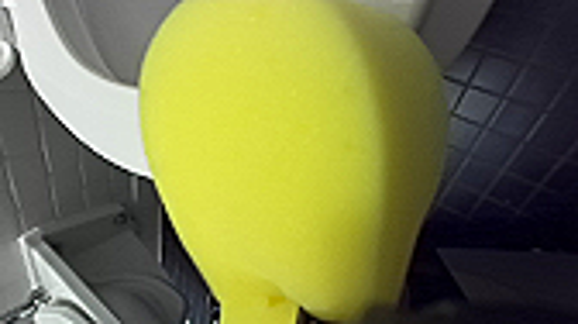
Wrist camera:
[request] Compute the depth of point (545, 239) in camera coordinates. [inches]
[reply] 19.0 inches.
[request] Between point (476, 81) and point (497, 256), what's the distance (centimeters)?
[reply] 26.6 centimeters.
